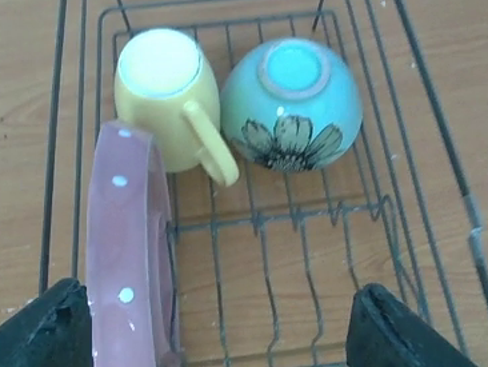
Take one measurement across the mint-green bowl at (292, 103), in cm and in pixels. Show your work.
Actual size ≈ 10.4 cm
Edge pixels: (292, 38), (292, 171)
Size in pixels = 171 − 38 = 133 px
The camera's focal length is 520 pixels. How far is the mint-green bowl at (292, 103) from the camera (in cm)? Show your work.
Depth = focal length × actual size / size in pixels = 520 × 10.4 / 133 = 40.7 cm
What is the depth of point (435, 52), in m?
0.497
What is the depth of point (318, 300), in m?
0.395
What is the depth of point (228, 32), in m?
0.516
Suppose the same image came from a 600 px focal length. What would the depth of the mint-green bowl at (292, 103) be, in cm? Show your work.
Depth = focal length × actual size / size in pixels = 600 × 10.4 / 133 = 46.9 cm
